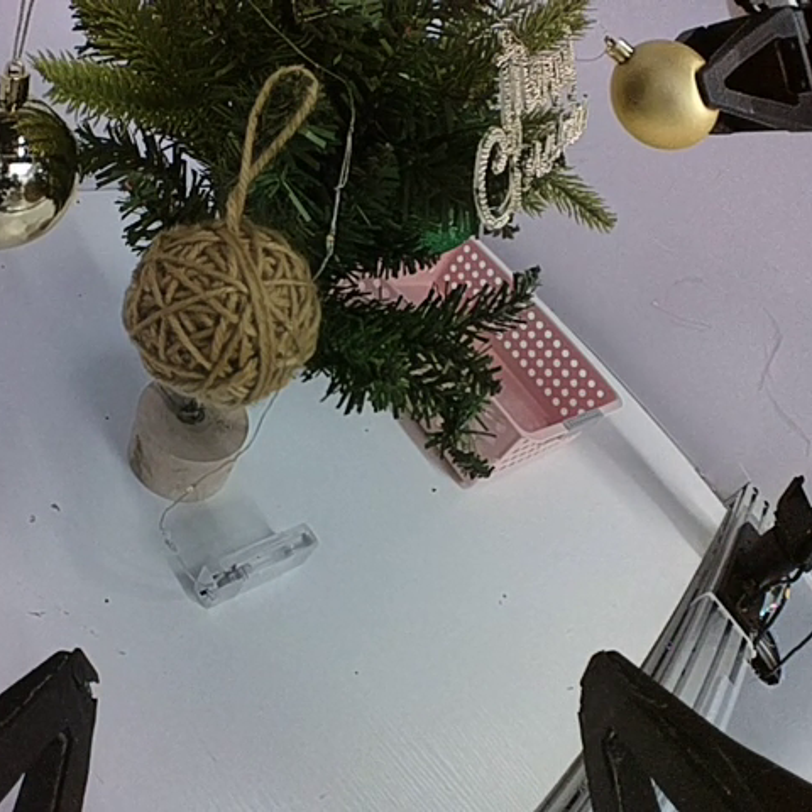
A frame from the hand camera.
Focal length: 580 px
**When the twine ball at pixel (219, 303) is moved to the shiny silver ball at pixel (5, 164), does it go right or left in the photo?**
Left

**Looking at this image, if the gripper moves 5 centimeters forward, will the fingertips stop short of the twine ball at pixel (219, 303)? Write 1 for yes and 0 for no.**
1

